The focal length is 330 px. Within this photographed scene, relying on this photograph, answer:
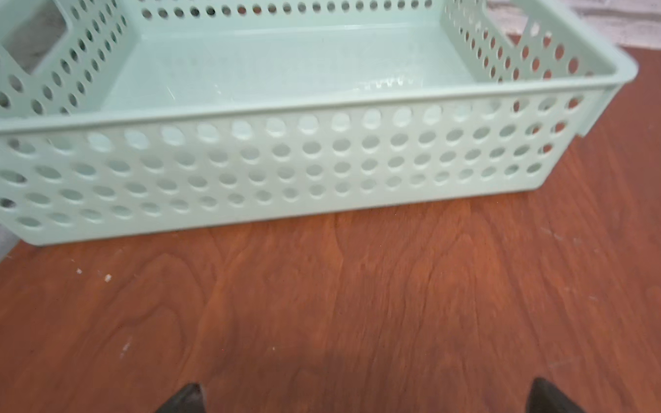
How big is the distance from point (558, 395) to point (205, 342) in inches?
5.85

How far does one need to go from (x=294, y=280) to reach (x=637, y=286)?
19.0 cm

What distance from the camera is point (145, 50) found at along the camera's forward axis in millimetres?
328

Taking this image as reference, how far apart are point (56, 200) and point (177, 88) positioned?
5.69 inches

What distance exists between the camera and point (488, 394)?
142 mm

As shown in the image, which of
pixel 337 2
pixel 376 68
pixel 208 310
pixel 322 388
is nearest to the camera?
pixel 322 388

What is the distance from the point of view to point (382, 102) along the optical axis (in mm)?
149

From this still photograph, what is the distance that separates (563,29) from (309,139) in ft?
0.51

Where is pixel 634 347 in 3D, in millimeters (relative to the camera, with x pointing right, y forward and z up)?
(151, 147, -66)

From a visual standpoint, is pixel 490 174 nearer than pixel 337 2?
Yes

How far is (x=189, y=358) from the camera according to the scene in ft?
0.54

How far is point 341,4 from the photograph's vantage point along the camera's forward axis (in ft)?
1.10

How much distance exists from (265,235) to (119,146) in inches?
3.21

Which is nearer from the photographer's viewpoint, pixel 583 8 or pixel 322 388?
pixel 322 388

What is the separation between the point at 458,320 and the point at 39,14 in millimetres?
326

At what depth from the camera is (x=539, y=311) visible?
16.1 centimetres

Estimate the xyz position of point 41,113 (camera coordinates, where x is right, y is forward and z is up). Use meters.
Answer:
(-0.180, 0.231, 0.056)

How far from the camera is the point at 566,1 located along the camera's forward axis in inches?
13.12

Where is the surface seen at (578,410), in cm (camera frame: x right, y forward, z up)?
(5.9, 7.2, -4.5)

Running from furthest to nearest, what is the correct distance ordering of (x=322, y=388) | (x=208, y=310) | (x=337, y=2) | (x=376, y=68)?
(x=337, y=2) → (x=376, y=68) → (x=208, y=310) → (x=322, y=388)

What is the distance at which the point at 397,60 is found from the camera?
1.002 feet

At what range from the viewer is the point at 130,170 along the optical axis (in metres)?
0.17

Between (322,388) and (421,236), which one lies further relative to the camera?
(421,236)
